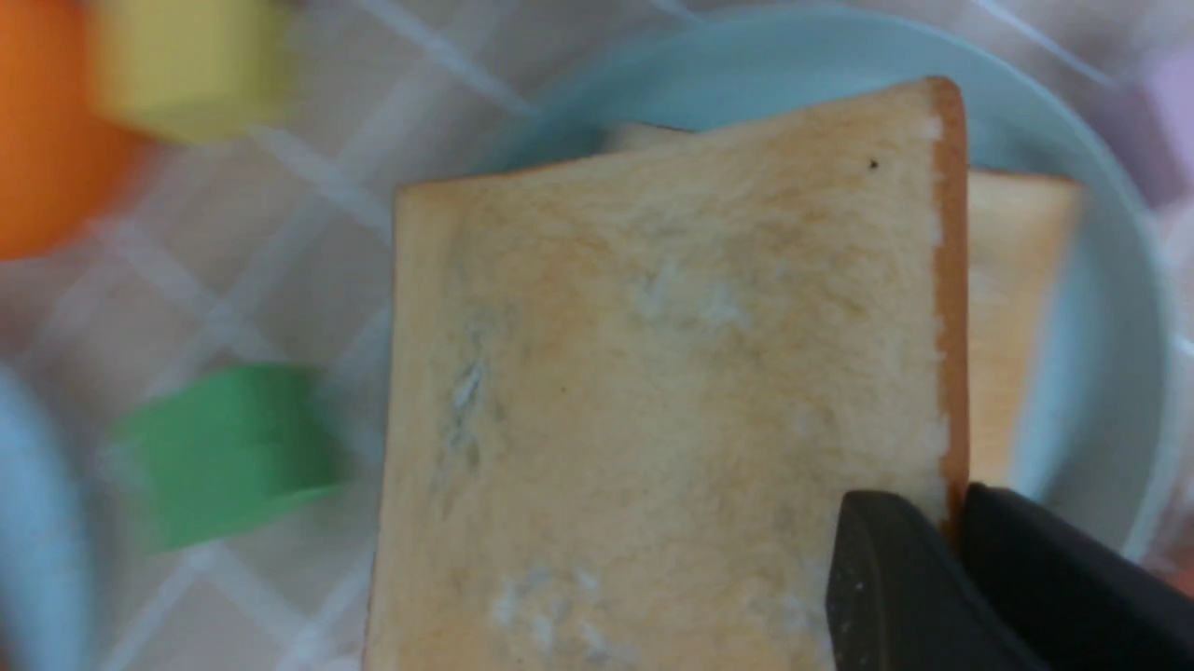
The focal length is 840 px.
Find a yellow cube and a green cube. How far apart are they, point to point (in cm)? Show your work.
Yellow cube: pixel (187, 65), depth ~ 22.7 cm
Green cube: pixel (228, 448), depth ~ 21.3 cm
Offset in the image plane ~ 10.3 cm
Depth offset = 22.7 - 21.3 = 1.4 cm
Distance = sqrt(offset in the image plane**2 + depth offset**2) = sqrt(10.3**2 + 1.4**2) = 10.4 cm
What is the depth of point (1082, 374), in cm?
21.5
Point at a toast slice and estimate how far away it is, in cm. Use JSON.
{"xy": [652, 391], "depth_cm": 14.2}
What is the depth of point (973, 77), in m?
0.218
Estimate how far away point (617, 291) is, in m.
0.151
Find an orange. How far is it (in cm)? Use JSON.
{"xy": [46, 139], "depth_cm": 22.2}
